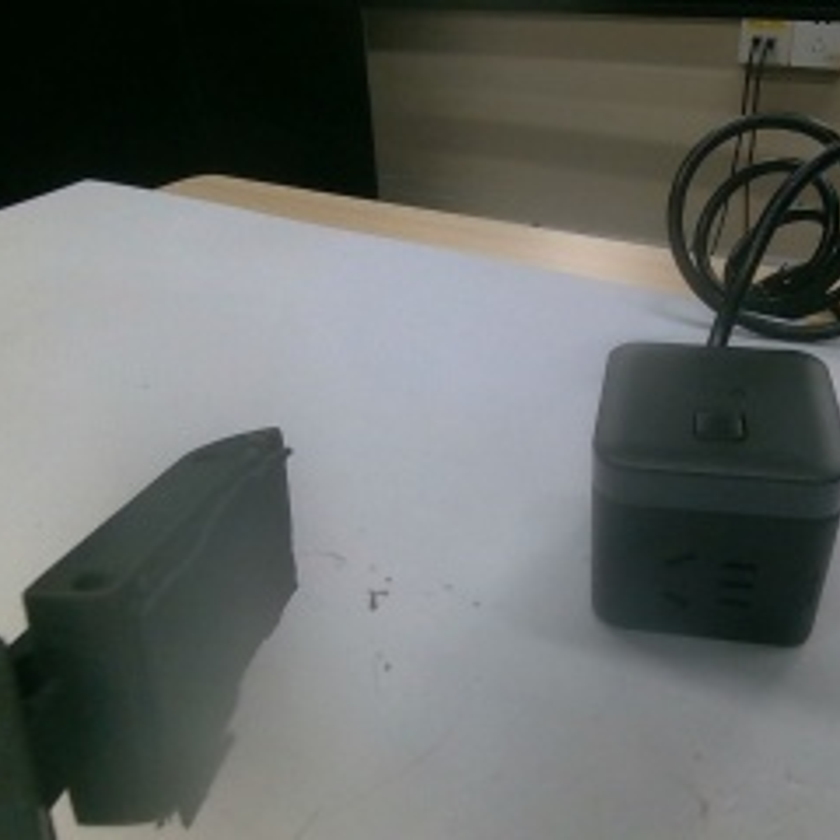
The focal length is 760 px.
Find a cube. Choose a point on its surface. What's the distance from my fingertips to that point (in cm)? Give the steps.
Where the fingertips would meet: pixel (586, 478), depth: about 11.2 cm
Cube: pixel (722, 491), depth: about 17.2 cm
Forward = object depth - fingertip depth = 17.2 - 11.2 = 6.0 cm
Right of the fingertips: about 3.6 cm
Down from the fingertips: about 0.8 cm
Straight-line distance = sqrt(forward^2 + right^2 + down^2) = sqrt(6.0^2 + 3.6^2 + 0.8^2) = 7.0 cm
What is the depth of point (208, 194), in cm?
59.0
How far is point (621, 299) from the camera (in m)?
0.368
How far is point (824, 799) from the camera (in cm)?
16.3
